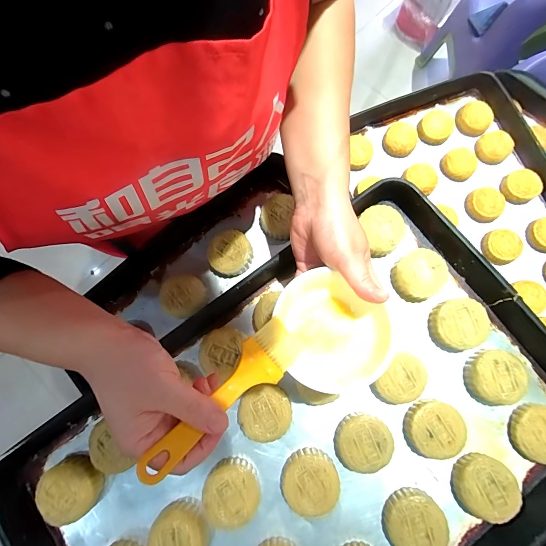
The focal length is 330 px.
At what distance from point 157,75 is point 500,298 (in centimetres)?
42.7

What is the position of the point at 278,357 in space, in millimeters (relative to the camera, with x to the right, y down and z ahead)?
(4, 74, 282)

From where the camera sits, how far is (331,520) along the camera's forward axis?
0.38 metres

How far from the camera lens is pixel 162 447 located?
8.94 inches

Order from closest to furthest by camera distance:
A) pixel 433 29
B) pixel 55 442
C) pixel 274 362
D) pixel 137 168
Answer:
1. pixel 137 168
2. pixel 274 362
3. pixel 55 442
4. pixel 433 29

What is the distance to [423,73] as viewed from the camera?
1.36m

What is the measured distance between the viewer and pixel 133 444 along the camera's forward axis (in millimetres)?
223

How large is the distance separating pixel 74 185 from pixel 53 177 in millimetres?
13

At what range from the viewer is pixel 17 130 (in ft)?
0.51

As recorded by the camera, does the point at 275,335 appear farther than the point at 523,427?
No

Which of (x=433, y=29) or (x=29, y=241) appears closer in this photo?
(x=29, y=241)

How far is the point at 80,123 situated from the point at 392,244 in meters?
0.35

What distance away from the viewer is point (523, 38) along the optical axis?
3.170 ft

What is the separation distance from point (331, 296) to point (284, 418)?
0.503 feet

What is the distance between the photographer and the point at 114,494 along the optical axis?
375mm

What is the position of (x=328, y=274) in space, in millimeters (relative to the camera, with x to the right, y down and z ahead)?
(54, 2, 314)

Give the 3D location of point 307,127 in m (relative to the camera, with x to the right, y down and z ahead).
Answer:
(0.033, -0.139, 0.311)

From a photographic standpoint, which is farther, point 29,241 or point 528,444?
point 528,444

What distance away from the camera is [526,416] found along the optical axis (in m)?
0.38

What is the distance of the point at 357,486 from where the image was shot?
1.267 feet

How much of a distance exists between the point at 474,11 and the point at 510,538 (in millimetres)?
1412

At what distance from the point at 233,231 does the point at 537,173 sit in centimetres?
63.2

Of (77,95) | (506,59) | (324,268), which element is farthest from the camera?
(506,59)
